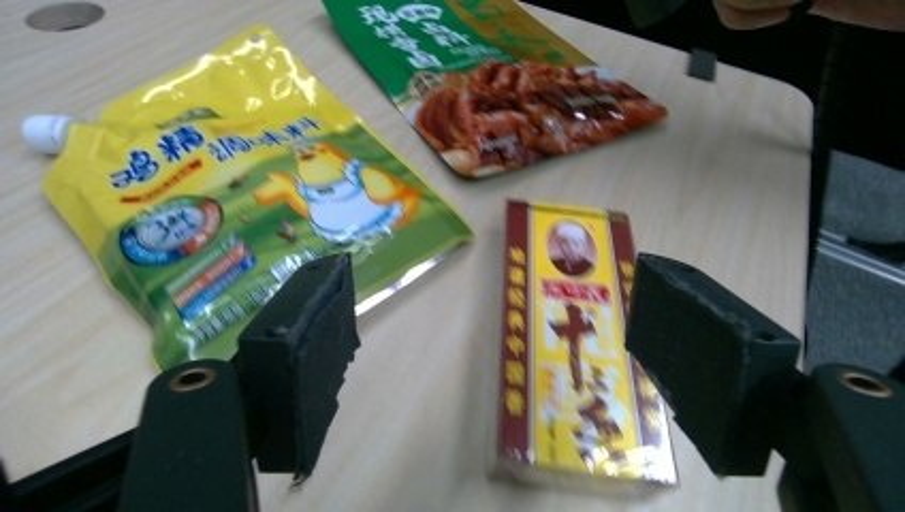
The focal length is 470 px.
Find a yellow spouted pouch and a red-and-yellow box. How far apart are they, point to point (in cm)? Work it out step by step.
Yellow spouted pouch: pixel (227, 178), depth ≈ 21.9 cm
Red-and-yellow box: pixel (583, 434), depth ≈ 15.2 cm
Difference in the image plane ≈ 17.8 cm
Depth difference = 21.9 − 15.2 = 6.7 cm
Distance = √(difference in the image plane² + depth difference²) = √(17.8² + 6.7²) = 19.0 cm
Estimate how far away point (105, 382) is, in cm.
17.4
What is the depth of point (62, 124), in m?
0.24
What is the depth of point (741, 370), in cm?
7.0
